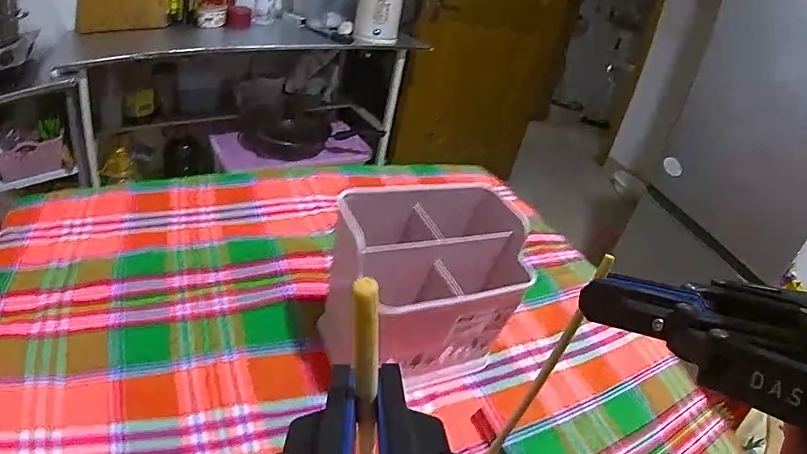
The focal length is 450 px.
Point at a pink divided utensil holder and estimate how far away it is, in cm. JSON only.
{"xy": [440, 250], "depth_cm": 34.0}
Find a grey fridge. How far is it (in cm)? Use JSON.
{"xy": [731, 204], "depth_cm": 87.0}
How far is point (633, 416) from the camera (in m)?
0.37
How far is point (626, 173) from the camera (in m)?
2.67
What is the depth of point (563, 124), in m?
3.40
